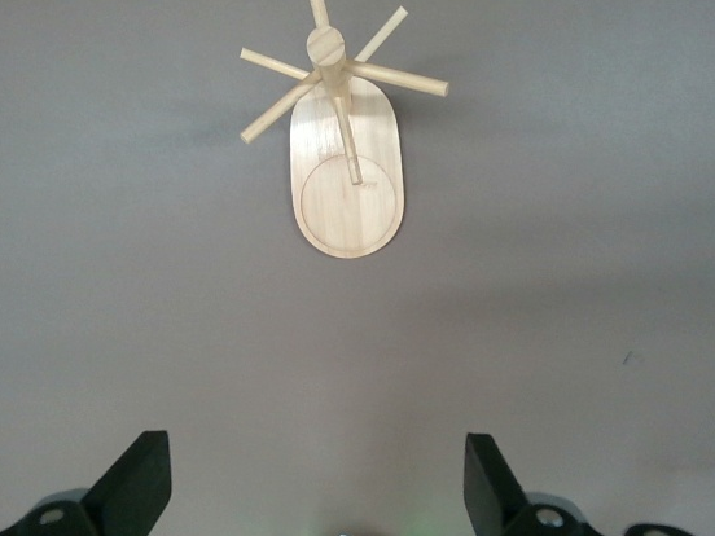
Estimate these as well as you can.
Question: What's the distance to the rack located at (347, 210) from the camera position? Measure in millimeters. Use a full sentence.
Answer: In camera coordinates, the rack located at (347, 210) has a depth of 625 millimeters.

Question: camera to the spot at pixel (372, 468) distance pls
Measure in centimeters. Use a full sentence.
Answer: Measured from the camera, the spot at pixel (372, 468) is 70.2 centimeters away.

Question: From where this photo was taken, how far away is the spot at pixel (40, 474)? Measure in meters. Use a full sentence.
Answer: The spot at pixel (40, 474) is at a depth of 0.705 meters.

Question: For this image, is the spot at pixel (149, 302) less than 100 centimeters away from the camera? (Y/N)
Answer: Y

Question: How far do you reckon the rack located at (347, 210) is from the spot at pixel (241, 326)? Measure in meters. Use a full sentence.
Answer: The vector from the rack located at (347, 210) to the spot at pixel (241, 326) has a length of 0.209 meters.

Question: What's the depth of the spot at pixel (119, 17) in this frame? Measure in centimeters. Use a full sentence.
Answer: The spot at pixel (119, 17) sits 59.2 centimeters from the camera.

